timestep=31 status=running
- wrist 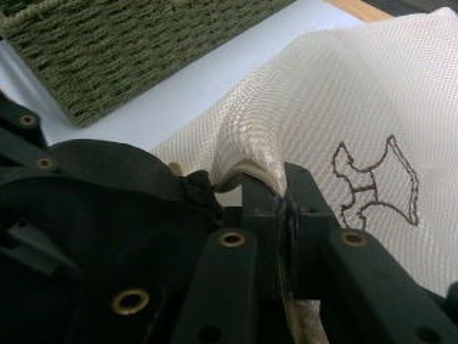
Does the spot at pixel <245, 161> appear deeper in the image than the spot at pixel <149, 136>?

Nope

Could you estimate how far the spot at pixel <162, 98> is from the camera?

Seen from the camera, the spot at pixel <162, 98> lies at a depth of 35.4 cm.

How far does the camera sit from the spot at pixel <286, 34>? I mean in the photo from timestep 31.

Relative to the camera, the spot at pixel <286, 34> sits at a depth of 38.5 cm.

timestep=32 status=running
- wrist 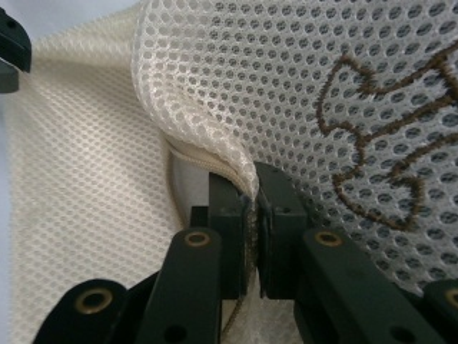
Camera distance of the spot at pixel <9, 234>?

The range from the camera to the spot at pixel <9, 234> is 16.0 cm.

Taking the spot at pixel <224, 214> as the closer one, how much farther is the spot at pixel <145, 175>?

With the spot at pixel <224, 214> set to zero depth, the spot at pixel <145, 175> sits at 8.7 cm.

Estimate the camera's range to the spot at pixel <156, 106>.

The distance between the lens and the spot at pixel <156, 106> is 11.0 cm.

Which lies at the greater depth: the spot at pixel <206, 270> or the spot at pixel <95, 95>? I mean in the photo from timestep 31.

Of the spot at pixel <206, 270> and the spot at pixel <95, 95>, the camera is farther from the spot at pixel <95, 95>.

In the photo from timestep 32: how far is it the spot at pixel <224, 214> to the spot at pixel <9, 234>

The spot at pixel <9, 234> lies at a distance from the spot at pixel <224, 214> of about 14.3 cm.

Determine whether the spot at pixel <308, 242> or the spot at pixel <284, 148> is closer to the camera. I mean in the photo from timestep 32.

Comparing how far the spot at pixel <308, 242> and the spot at pixel <284, 148> are from the camera, the nearer is the spot at pixel <308, 242>.

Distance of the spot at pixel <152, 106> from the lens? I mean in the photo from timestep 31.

Looking through the camera, the spot at pixel <152, 106> is about 34.9 cm away.

